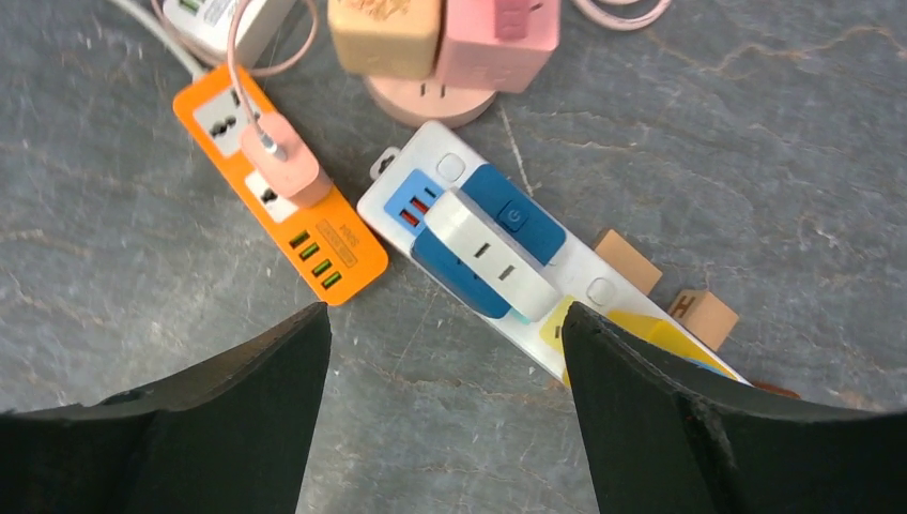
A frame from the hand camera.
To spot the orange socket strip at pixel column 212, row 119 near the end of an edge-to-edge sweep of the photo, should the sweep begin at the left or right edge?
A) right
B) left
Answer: A
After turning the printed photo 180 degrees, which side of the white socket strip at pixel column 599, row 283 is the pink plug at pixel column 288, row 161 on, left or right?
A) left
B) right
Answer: B
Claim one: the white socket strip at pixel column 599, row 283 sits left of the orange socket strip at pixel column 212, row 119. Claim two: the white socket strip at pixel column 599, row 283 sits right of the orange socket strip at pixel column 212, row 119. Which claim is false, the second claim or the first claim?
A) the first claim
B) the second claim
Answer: A
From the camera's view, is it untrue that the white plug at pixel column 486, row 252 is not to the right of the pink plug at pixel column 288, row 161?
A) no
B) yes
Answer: B
